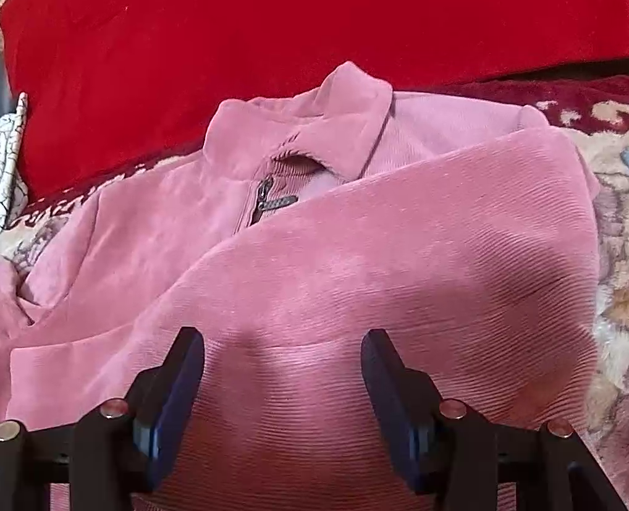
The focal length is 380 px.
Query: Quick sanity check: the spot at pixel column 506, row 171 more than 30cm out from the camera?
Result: No.
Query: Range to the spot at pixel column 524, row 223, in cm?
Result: 13.5cm.
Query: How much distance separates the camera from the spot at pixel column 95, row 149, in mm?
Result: 514mm.
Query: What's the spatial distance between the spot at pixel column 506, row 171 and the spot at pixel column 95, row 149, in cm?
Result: 58.1cm.
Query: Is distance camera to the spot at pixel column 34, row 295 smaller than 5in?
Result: No.
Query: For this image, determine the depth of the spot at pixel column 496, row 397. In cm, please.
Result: 11.5cm.
